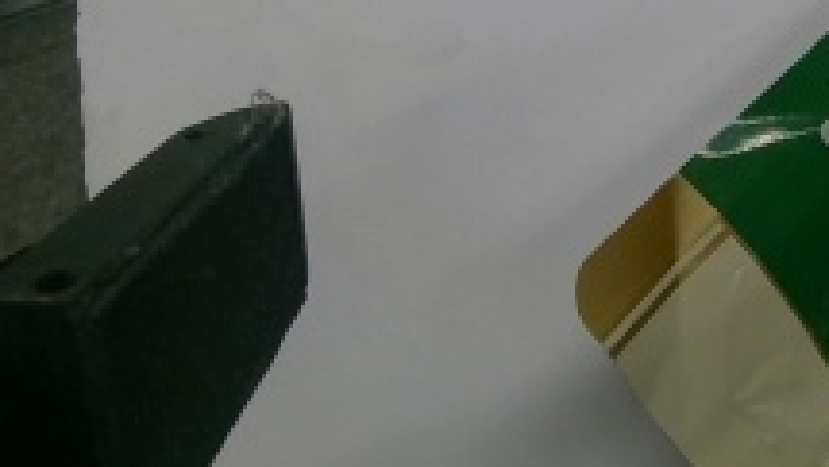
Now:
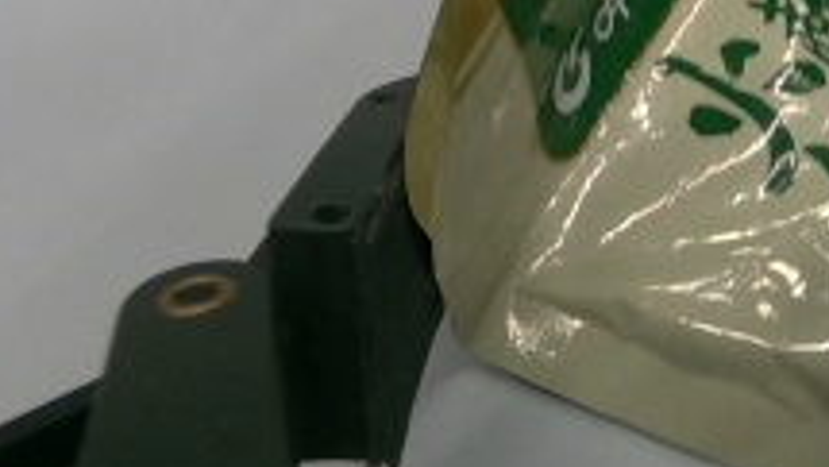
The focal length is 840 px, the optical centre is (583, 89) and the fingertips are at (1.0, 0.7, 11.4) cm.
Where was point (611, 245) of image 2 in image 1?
out of view
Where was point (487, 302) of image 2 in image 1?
out of view
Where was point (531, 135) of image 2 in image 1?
[818, 362]
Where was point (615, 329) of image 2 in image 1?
out of view
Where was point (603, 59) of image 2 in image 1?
out of view
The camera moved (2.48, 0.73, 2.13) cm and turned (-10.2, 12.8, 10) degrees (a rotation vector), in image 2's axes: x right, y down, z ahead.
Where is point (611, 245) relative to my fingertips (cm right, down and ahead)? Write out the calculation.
In image 1: out of view, so can't triangulate
Depth ≈ 12.9 cm
Right of the camera = (x - centre x) × depth / focal length = (611 - 583) × 12.9 / 840 = 0.4 cm
Down from the camera = (y - centre y) × depth / focal length = (245 - 89) × 12.9 / 840 = 2.4 cm
From the fingertips = (right, down, depth) - fingertips = (0.4, 2.4, 12.9) - (1.0, 0.7, 11.4) = (-0.6, 1.7, 1.5) cm
Between the fingers? no
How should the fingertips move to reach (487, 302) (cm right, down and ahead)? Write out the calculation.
In image 1: out of view, so can't triangulate
Depth ≈ 12.1 cm
Right of the camera = (x - centre x) × depth / focal length = (487 - 583) × 12.1 / 840 = -1.4 cm
Down from the camera = (y - centre y) × depth / focal length = (302 - 89) × 12.1 / 840 = 3.1 cm
From the fingertips = (right, down, depth) - fingertips = (-1.4, 3.1, 12.1) - (1.0, 0.7, 11.4) = (-2.4, 2.4, 0.7) cm
Between the fingers? no
